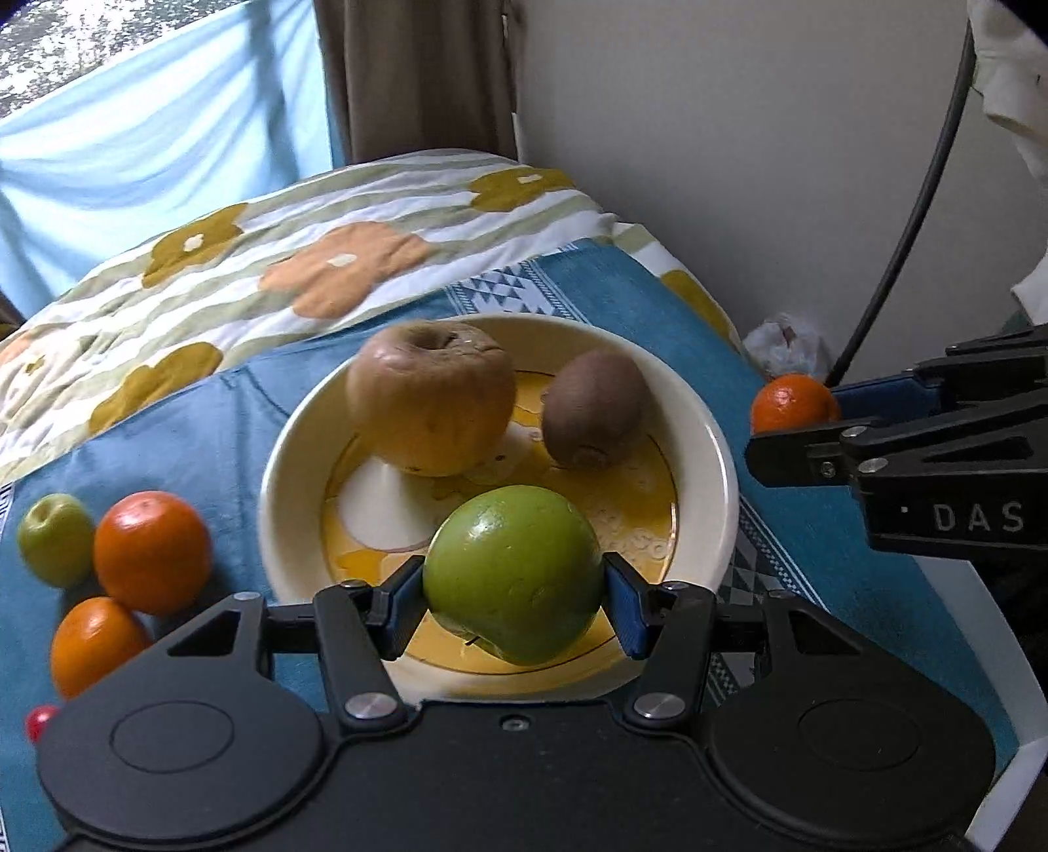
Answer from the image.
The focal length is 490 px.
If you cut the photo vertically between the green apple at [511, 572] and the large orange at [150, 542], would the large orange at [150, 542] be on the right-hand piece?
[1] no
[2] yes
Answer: [1] no
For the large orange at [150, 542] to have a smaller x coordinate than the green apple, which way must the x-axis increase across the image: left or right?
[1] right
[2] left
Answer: [1] right
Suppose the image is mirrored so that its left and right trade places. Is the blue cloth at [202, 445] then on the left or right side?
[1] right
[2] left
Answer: [1] right
